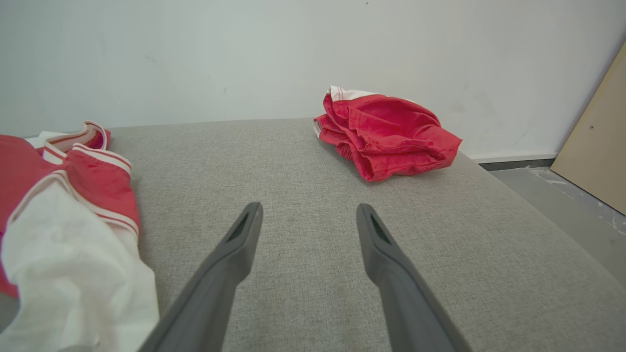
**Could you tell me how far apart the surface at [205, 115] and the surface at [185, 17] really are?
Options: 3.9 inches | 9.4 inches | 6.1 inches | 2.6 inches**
9.4 inches

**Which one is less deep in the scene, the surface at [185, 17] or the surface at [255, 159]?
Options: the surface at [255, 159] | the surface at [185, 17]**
the surface at [255, 159]

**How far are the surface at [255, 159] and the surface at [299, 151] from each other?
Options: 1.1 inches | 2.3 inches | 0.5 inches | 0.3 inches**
2.3 inches

